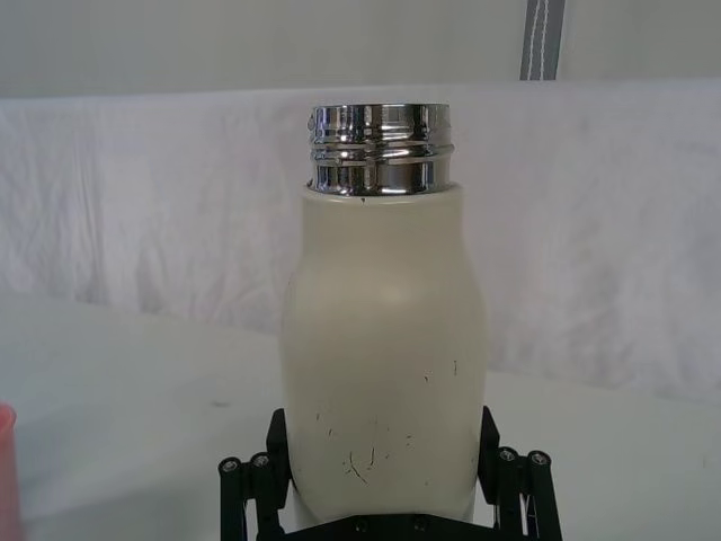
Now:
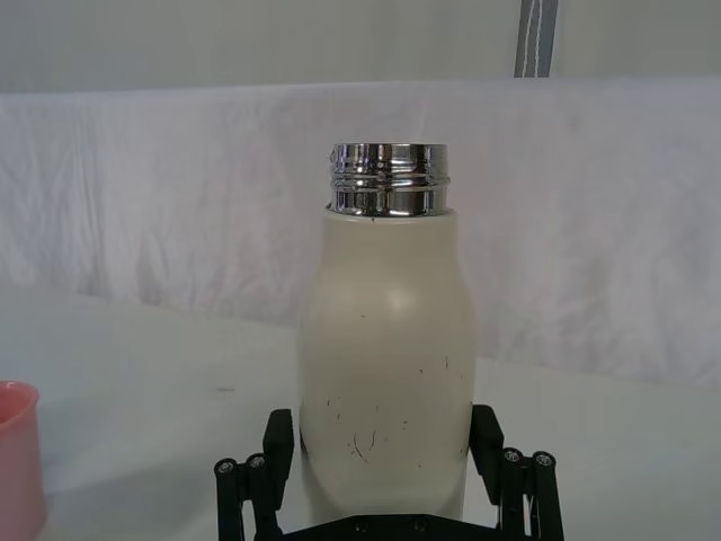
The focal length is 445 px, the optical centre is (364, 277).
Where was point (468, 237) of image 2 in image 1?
[472, 245]
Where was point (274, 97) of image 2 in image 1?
[274, 101]
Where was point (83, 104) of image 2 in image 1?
[82, 109]
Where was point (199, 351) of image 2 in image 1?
[196, 362]
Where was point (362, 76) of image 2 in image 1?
[364, 80]
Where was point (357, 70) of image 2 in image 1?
[360, 74]
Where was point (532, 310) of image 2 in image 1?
[539, 320]
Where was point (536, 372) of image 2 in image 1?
[544, 386]
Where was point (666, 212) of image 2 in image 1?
[679, 219]
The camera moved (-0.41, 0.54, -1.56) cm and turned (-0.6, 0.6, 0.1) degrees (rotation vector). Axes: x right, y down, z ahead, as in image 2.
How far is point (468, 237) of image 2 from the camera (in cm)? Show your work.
Same point in image 1: (472, 245)
Lens distortion: small
With the camera's turn undone = (472, 245) rotated by (0.6, -0.6, -0.1) degrees = (467, 240)
Disparity in y = 240 - 237 = 3 px, too small to triangulate
Depth: about 54.1 cm
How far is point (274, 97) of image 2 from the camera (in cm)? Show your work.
Same point in image 1: (274, 101)
Lens distortion: small
With the camera's turn undone = (274, 101) rotated by (0.6, -0.6, -0.1) degrees = (268, 95)
Disparity in x = 268 - 274 = -6 px, too small to triangulate
Depth: about 57.8 cm
